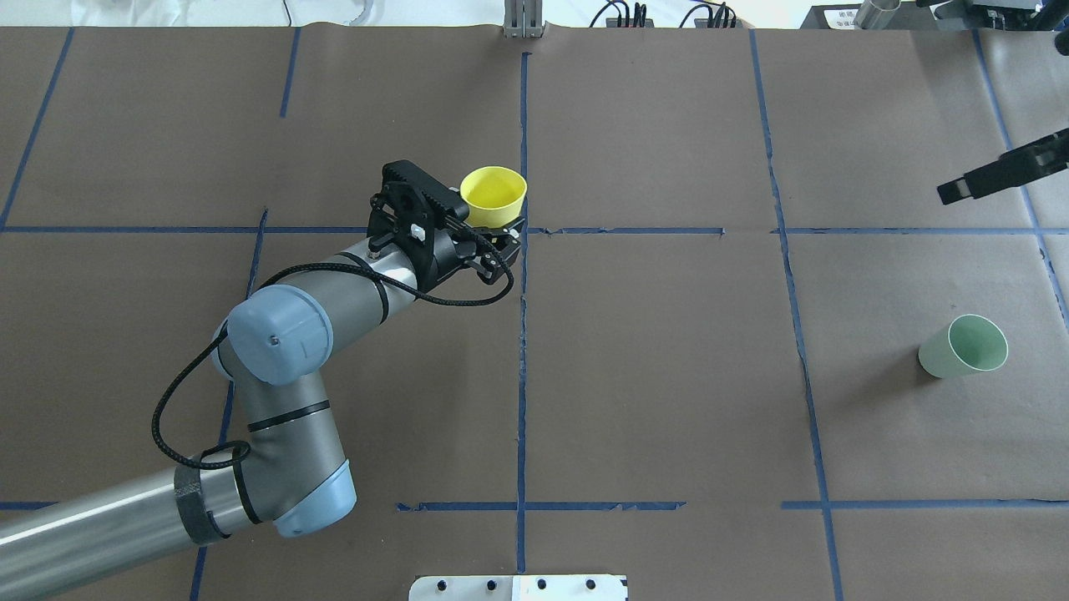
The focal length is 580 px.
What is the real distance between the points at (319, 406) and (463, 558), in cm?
30.9
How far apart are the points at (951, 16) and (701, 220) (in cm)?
75.6
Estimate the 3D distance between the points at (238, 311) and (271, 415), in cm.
12.2
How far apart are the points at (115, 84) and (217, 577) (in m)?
0.819
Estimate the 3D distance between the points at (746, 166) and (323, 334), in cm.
73.6
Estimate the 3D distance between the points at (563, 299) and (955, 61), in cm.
82.3
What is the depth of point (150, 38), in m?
1.023
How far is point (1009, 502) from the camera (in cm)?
76.3
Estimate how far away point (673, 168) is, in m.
0.940
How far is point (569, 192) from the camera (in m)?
0.927
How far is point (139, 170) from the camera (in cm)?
93.0
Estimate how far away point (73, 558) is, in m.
0.474
